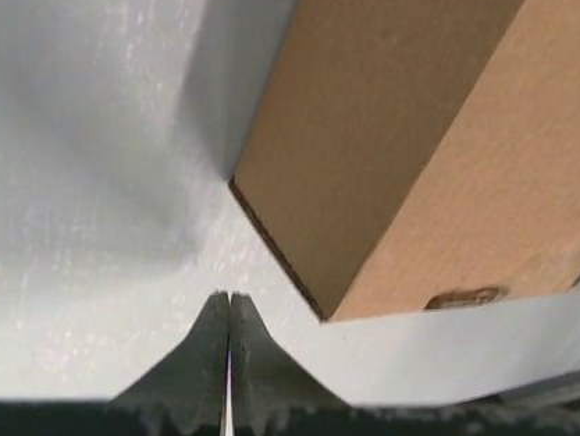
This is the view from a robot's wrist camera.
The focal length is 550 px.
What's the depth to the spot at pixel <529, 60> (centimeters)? 8.7
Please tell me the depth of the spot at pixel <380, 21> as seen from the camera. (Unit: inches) 3.9
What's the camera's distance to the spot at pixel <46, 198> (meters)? 0.115
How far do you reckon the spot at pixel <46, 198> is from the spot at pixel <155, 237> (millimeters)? 34
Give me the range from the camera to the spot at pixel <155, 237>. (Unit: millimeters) 142
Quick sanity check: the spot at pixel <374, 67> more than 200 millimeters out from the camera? no
